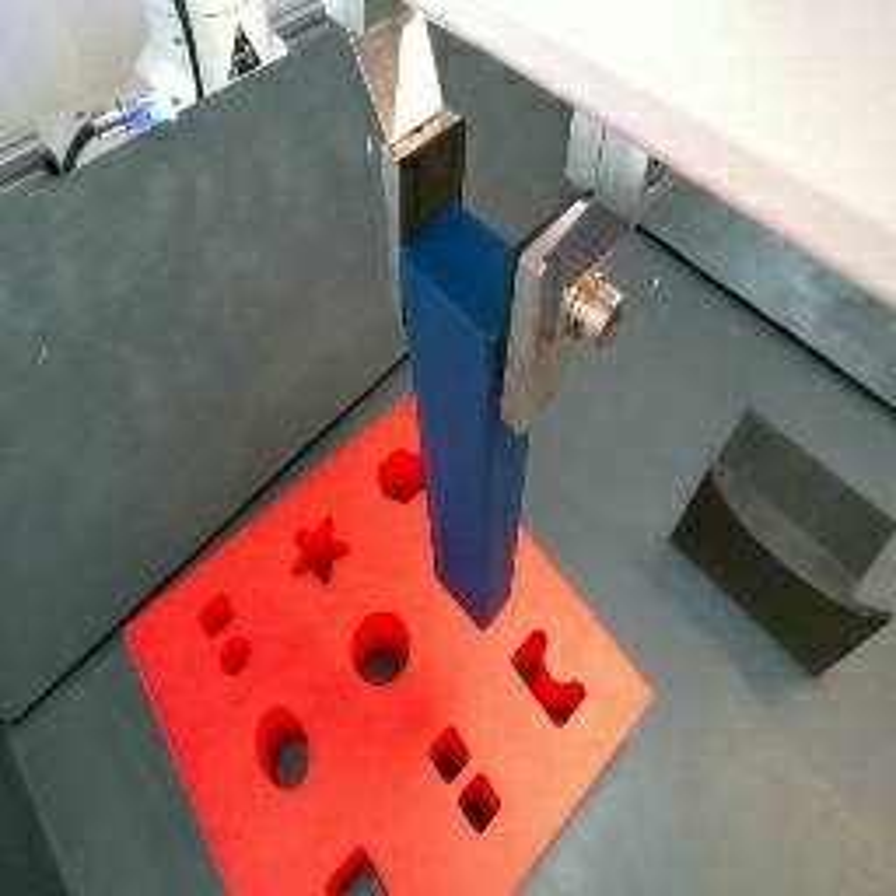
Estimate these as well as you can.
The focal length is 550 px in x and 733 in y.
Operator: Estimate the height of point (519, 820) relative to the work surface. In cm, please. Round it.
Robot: It's 5 cm up.
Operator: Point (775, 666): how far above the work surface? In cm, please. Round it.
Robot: Its height is 0 cm.
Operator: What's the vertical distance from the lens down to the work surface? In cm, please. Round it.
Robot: It's 37 cm up.
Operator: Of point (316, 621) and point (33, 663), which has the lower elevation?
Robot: It's point (33, 663).
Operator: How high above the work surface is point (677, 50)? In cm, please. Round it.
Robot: It's 34 cm up.
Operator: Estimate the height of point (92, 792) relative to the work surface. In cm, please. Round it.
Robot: Its height is 0 cm.
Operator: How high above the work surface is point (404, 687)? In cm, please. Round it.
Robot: Its height is 5 cm.
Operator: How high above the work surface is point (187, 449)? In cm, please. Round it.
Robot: Its height is 4 cm.
